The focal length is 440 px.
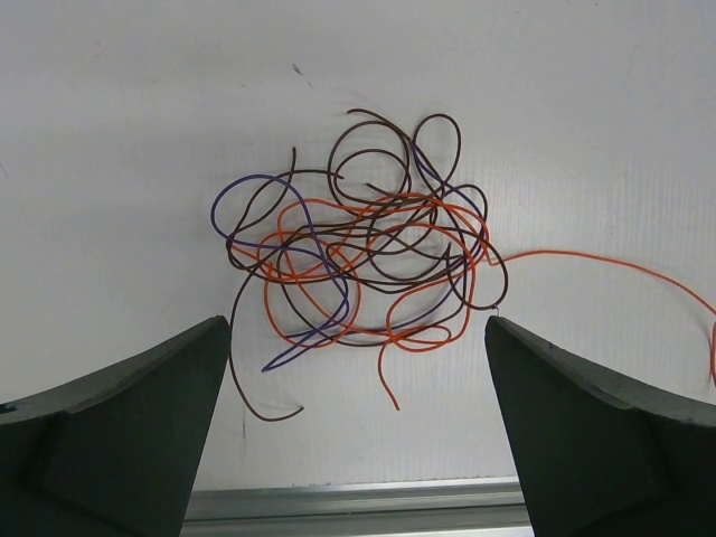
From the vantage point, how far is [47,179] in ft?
0.874

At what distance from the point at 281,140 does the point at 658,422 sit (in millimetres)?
244

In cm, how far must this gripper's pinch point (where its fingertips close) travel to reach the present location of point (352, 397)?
15.8

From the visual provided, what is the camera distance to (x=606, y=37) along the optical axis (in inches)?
10.17

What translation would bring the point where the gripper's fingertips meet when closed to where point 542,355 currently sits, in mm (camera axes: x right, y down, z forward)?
(49, 1, -45)

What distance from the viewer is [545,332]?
0.289 metres

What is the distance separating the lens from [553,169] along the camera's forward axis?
0.271 metres

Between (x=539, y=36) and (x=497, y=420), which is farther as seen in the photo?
(x=497, y=420)

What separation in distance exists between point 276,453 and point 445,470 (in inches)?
4.68

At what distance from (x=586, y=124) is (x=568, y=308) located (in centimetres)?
11.7

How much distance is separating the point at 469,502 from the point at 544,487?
0.794 feet

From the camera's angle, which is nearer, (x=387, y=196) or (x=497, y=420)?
(x=387, y=196)

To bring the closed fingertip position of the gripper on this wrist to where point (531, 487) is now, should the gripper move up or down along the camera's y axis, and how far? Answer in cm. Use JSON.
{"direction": "down", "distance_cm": 3.5}

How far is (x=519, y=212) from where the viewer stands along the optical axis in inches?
10.84

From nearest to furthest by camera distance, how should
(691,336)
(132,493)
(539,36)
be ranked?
(132,493), (539,36), (691,336)

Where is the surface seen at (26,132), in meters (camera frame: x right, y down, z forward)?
(-0.190, -0.089, 0.262)

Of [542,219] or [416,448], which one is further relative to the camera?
[416,448]

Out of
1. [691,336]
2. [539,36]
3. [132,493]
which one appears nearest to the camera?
[132,493]

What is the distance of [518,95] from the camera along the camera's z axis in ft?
0.864

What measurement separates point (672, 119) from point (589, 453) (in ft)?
0.920

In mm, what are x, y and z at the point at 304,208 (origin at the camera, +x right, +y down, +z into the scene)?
(-26, -44, 270)

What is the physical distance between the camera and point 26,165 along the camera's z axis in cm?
26.5

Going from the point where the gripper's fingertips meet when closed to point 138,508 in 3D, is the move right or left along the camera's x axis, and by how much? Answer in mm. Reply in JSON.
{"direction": "left", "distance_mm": 41}

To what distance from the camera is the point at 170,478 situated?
0.107m

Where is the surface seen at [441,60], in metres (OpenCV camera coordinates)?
(0.057, -0.132, 0.259)

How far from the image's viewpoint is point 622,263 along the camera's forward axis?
28.1 cm

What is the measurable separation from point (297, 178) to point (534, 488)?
21.2cm
